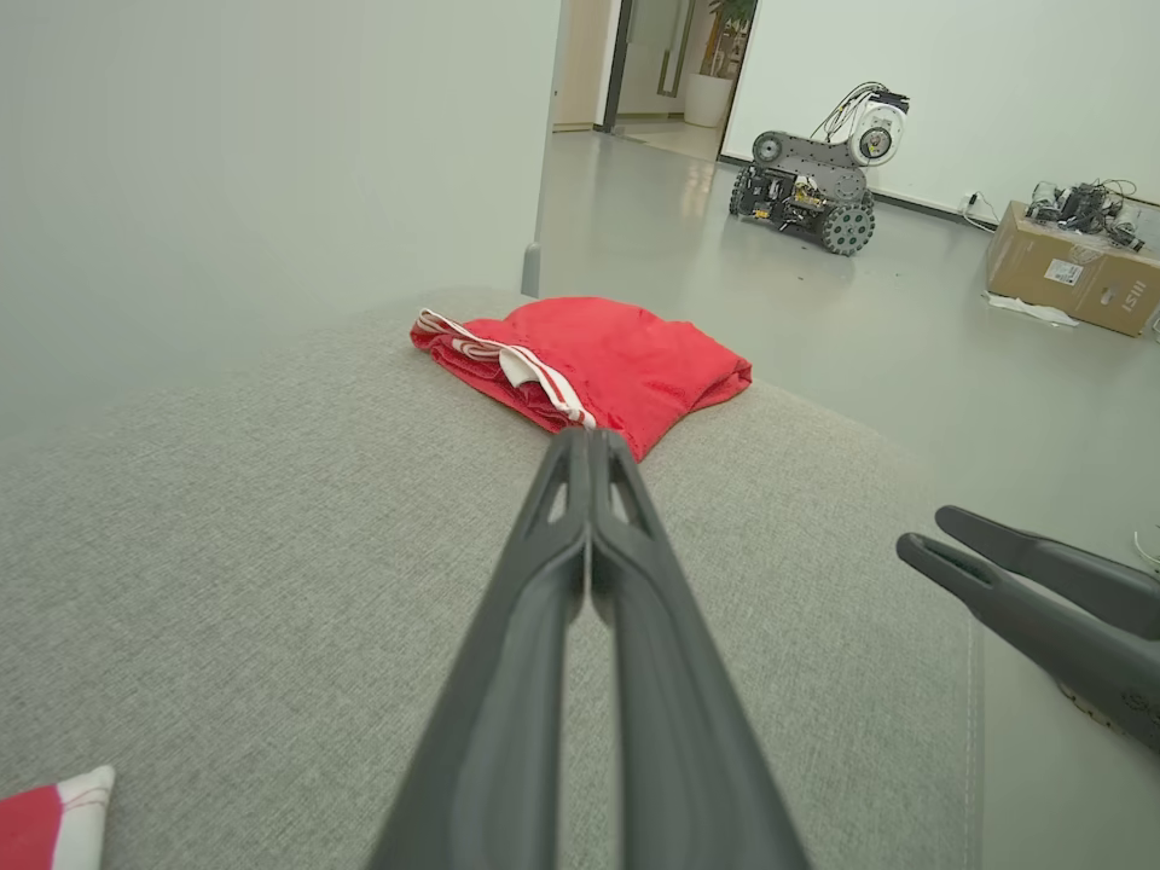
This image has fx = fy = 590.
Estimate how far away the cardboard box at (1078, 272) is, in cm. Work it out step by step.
Actual span ≈ 25.7 cm
Endpoints: (1063, 310), (1093, 236)
Apparent span = sqrt((1093 - 1063)^2 + (310 - 236)^2) = 80 px
Depth = focal length * actual span / apparent span = 590 * 25.7 / 80 = 189.5 cm
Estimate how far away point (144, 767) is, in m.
0.173
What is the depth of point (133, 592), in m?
0.222
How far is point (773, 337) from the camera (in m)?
1.531
